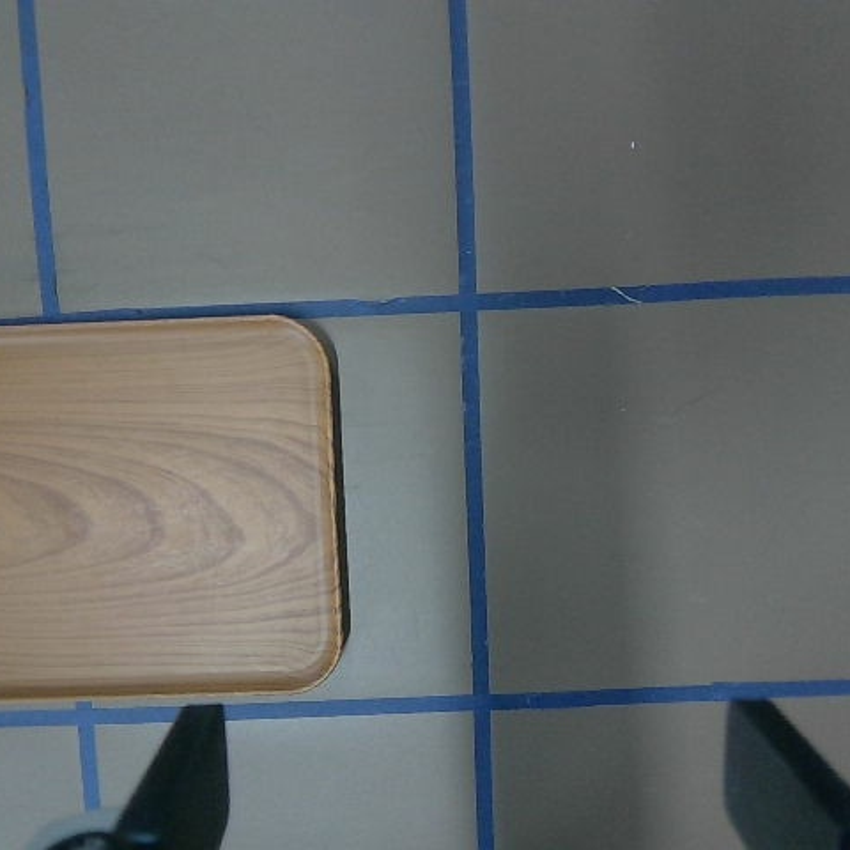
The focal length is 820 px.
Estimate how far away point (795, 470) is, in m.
0.484
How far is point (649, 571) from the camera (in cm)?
49.1
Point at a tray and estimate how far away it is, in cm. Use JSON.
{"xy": [85, 509], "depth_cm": 49.0}
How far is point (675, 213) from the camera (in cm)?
47.0
